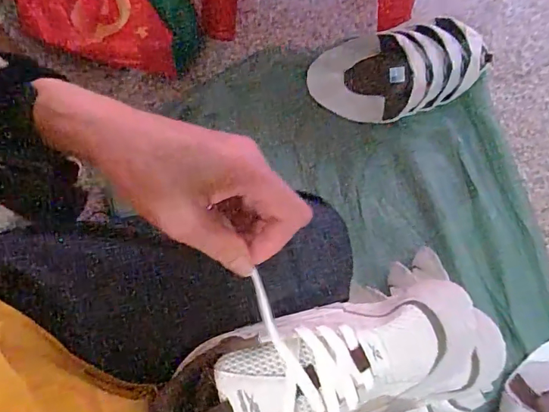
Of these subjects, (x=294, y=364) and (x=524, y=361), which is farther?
(x=524, y=361)

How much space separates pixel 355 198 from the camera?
31.97 inches

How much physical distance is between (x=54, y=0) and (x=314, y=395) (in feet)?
3.129

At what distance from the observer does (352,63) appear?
33.79 inches

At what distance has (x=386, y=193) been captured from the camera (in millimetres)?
803

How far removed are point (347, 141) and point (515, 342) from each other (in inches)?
17.30

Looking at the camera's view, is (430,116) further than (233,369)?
Yes

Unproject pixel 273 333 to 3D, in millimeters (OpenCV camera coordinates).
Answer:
(-1, 85, 301)

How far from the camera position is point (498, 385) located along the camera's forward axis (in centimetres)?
68.7

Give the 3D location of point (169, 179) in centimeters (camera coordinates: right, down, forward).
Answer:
(-5.6, -1.4, 24.0)

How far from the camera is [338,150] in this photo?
0.853m

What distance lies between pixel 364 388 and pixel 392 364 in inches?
1.03

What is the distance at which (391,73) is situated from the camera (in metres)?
0.839

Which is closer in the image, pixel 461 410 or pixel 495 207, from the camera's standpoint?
pixel 461 410

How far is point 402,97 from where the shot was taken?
0.838 m

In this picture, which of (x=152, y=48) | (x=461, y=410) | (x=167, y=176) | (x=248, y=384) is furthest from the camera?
(x=152, y=48)

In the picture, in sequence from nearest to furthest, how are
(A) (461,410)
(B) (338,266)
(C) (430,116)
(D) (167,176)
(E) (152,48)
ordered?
1. (D) (167,176)
2. (B) (338,266)
3. (A) (461,410)
4. (C) (430,116)
5. (E) (152,48)

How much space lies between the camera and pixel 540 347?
722mm

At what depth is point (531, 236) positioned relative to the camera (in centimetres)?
76.3

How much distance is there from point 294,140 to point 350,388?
2.051ft

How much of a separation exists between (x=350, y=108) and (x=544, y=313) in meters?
0.480

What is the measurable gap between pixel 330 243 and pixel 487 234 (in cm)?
48.6

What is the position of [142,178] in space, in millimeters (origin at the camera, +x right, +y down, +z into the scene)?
(-70, -15, 239)
